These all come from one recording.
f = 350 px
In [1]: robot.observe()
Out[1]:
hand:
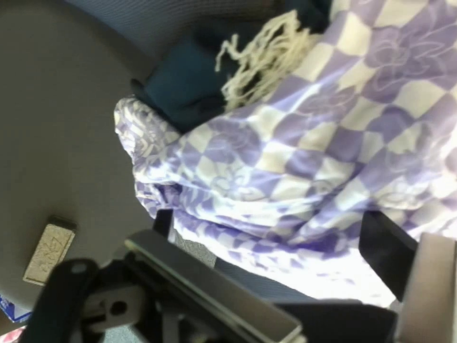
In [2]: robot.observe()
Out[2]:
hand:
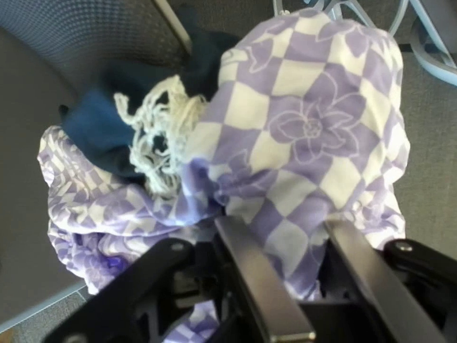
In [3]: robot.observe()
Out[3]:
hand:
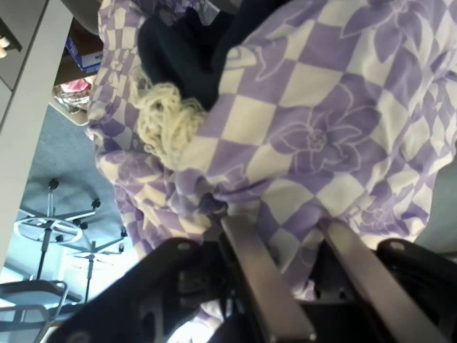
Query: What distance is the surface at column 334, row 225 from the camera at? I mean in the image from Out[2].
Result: It's 0.126 metres away.
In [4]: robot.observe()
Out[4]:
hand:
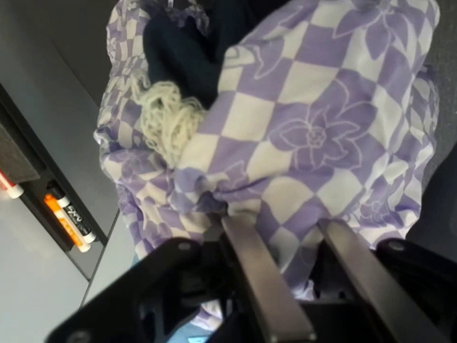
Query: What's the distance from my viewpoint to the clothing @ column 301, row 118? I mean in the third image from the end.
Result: Estimated at 0.140 metres.
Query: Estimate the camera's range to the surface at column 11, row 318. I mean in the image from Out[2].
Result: 0.570 metres, roughly.
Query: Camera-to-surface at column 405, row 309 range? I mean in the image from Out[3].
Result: It's about 0.085 metres away.
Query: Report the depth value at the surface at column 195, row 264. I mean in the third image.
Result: It's 0.112 metres away.
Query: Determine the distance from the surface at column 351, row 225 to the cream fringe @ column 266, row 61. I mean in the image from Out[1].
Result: Around 0.088 metres, point to point.
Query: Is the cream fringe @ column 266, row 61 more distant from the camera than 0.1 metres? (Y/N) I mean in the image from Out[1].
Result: Y
